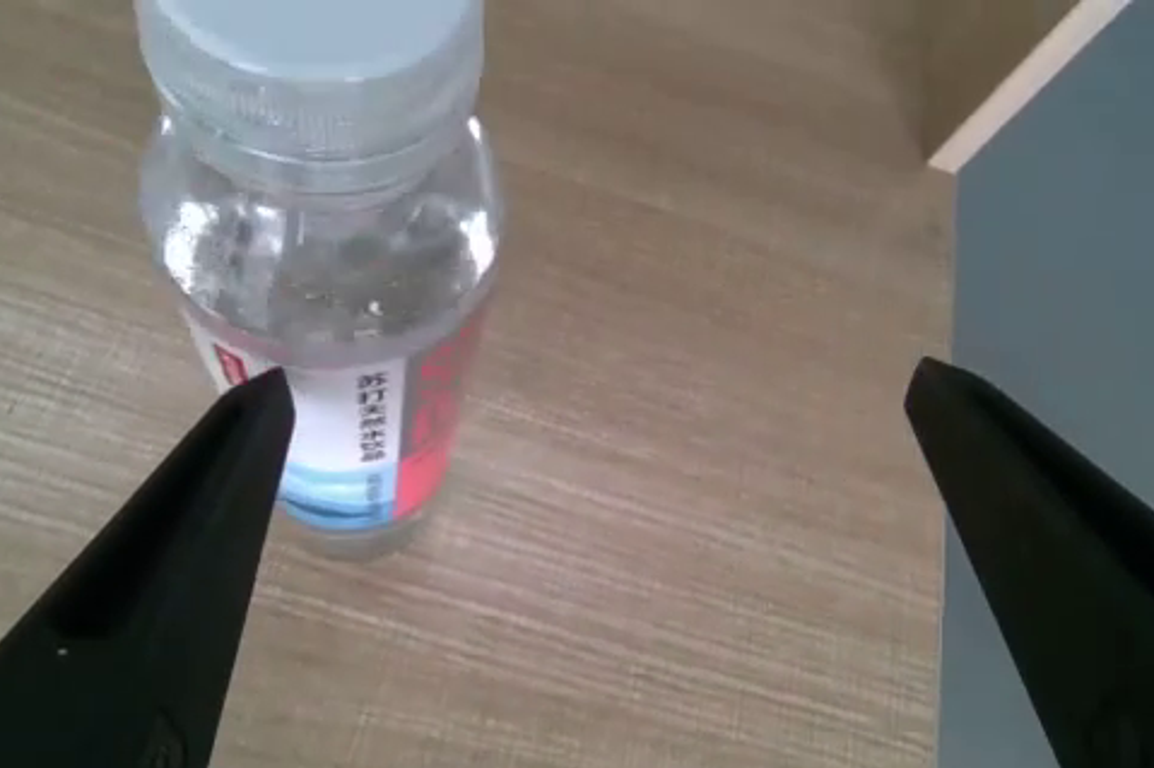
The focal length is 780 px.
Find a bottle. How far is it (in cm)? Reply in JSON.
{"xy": [321, 184], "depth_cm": 9.6}
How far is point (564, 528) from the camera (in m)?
0.266
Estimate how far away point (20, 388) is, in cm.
25.0
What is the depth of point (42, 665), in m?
0.068
